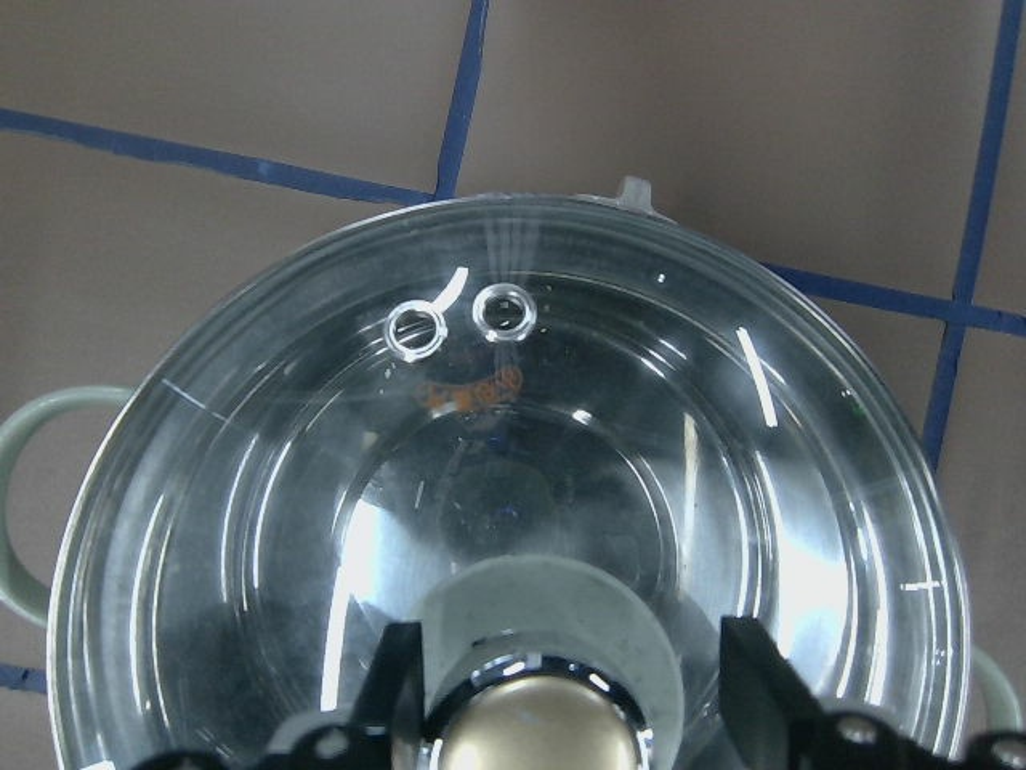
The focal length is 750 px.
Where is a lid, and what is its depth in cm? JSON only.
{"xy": [515, 393], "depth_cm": 21.2}
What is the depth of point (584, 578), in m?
0.17
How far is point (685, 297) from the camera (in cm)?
19.7
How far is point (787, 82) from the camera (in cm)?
33.4
